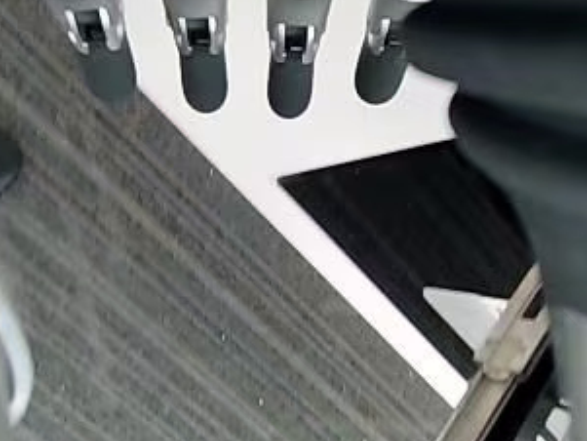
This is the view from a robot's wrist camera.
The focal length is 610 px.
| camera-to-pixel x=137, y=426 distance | 683 millimetres |
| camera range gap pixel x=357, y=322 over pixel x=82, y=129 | 131 millimetres |
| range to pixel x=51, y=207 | 638 millimetres |
